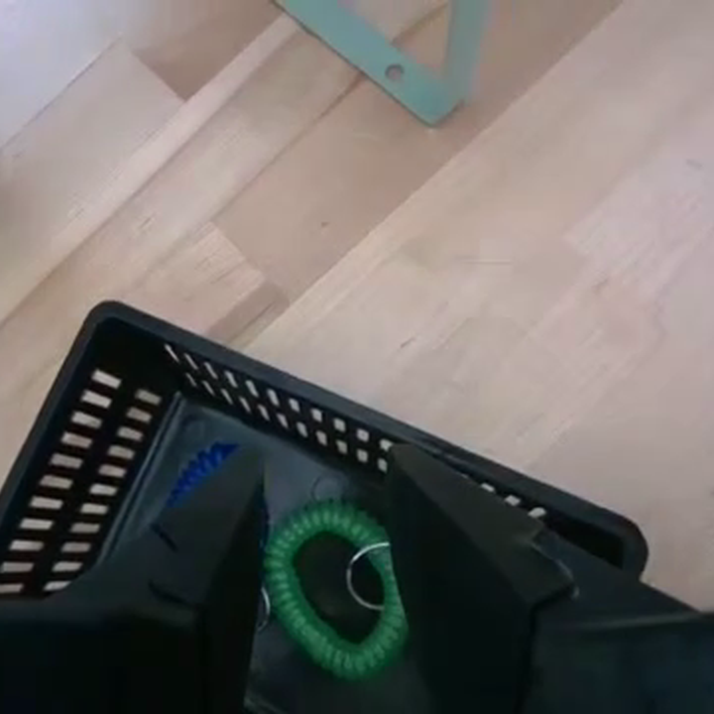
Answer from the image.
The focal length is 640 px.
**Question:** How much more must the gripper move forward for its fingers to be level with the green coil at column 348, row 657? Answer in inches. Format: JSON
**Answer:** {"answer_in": 2.2}

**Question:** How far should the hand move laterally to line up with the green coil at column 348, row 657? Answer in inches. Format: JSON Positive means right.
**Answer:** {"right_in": 0.6}

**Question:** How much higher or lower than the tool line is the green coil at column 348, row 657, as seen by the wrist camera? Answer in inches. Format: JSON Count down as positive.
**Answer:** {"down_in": 3.7}

